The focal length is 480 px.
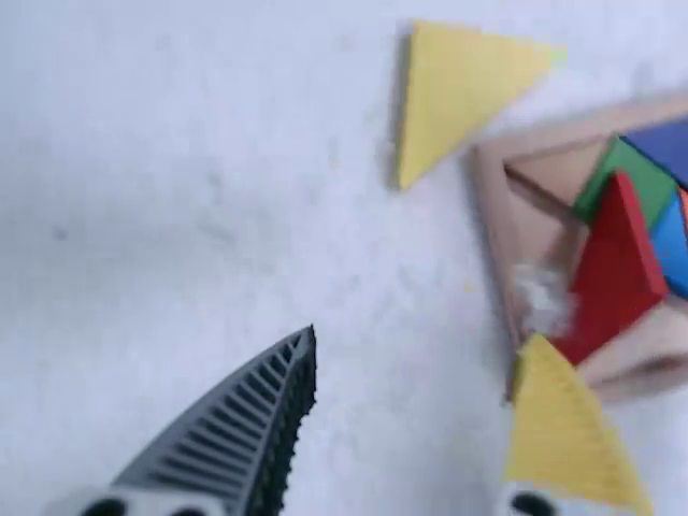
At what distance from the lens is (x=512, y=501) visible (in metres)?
0.075

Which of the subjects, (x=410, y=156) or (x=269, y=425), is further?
(x=410, y=156)

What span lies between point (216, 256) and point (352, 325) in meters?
0.065

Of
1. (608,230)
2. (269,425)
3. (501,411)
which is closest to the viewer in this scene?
(269,425)

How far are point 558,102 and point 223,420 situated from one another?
19.7 centimetres

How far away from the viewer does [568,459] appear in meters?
0.089

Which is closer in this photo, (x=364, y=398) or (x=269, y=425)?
(x=269, y=425)

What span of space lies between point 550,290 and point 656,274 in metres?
0.052

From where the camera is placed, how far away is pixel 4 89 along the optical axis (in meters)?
0.196

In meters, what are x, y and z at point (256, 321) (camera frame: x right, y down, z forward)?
(-0.038, 0.027, 0.207)

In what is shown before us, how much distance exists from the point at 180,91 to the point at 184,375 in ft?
0.388

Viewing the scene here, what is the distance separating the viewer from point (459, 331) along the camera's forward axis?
8.47 inches

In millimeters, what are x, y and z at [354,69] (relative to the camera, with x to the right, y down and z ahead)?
(4, -81, 207)

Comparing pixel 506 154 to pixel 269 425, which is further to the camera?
pixel 506 154

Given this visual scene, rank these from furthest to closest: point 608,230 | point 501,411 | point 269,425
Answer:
point 501,411 → point 608,230 → point 269,425

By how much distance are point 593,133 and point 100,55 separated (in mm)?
208

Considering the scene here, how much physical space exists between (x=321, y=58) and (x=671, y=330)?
0.646 ft

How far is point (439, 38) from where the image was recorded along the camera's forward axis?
200 mm

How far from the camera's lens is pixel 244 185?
205mm

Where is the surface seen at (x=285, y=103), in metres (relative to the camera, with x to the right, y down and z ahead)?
(-0.025, -0.066, 0.205)

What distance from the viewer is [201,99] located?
0.203 metres

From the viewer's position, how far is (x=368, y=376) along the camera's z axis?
212 mm

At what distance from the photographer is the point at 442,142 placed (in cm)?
20.3
